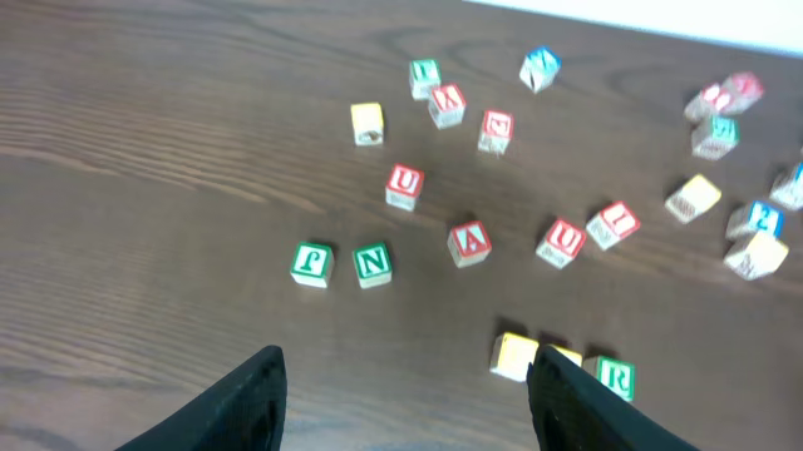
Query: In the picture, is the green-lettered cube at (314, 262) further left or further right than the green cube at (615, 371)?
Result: left
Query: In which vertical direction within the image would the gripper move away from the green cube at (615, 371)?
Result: up
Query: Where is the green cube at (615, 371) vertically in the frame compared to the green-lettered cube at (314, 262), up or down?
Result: down
